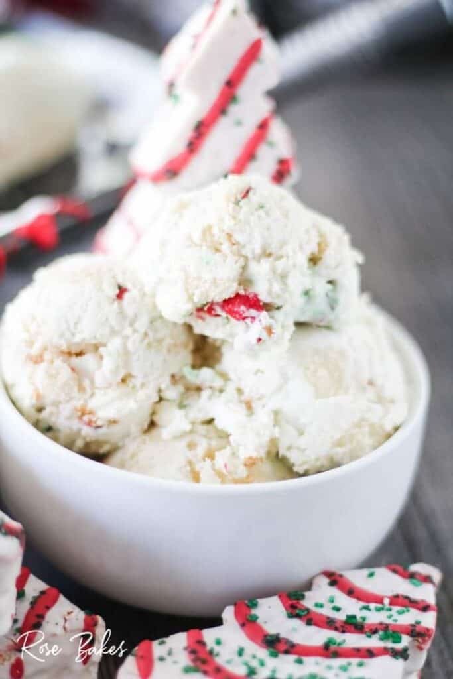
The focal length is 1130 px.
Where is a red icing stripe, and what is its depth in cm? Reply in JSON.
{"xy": [305, 648], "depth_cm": 26.8}
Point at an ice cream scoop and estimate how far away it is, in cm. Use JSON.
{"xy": [249, 262], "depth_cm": 28.9}
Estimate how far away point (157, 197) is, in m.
0.343
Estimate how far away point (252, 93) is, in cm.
33.3
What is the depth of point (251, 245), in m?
0.288
